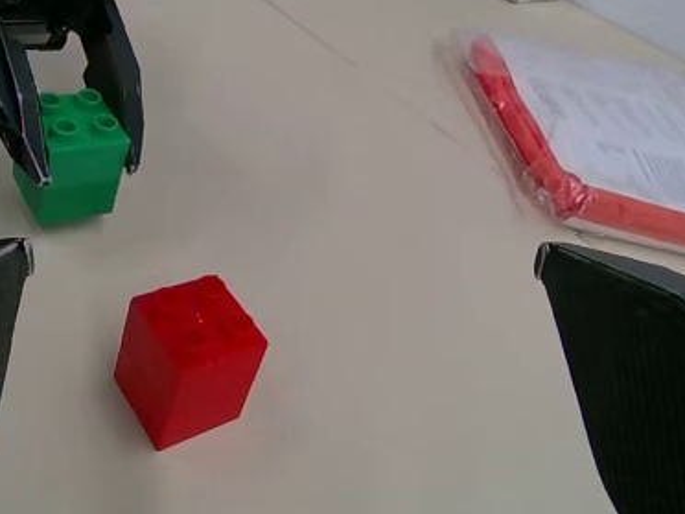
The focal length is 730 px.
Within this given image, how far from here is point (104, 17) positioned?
271 mm

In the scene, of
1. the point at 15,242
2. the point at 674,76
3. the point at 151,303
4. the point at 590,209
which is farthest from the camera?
the point at 674,76

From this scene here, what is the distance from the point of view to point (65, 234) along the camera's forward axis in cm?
26.3

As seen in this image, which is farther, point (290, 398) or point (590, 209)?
point (590, 209)

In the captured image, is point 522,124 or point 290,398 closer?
point 290,398

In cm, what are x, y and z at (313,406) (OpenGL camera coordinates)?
(-1.0, -4.9, -24.6)

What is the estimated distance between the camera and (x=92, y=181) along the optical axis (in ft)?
0.834

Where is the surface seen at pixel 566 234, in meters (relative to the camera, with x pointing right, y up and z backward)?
(0.110, 0.012, -0.382)

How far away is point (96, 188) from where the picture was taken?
25.8 cm

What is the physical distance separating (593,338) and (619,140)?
0.400 meters

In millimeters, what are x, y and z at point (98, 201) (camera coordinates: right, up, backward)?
(-91, 21, -264)

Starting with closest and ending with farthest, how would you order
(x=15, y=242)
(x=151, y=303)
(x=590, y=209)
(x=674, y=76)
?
(x=15, y=242), (x=151, y=303), (x=590, y=209), (x=674, y=76)

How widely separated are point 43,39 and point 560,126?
30.5cm

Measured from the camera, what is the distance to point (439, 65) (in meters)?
0.509

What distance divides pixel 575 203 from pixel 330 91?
147 millimetres

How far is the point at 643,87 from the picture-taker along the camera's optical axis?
55.0cm

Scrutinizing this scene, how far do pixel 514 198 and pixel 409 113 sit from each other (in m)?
0.085

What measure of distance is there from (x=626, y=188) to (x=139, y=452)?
30.1 centimetres

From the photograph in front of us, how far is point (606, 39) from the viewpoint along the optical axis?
711 millimetres

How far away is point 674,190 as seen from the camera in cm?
42.5

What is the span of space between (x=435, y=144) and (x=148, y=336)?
0.811ft

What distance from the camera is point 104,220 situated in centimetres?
27.7

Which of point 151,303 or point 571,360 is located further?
point 151,303
